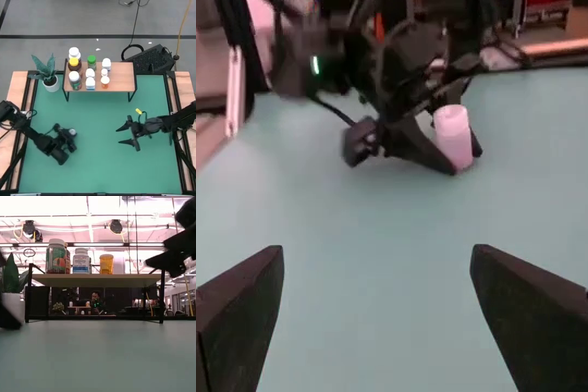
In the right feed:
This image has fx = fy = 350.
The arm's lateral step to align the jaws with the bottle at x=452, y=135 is 9.6 centimetres to the right.
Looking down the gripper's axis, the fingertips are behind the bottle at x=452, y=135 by 24.5 centimetres.
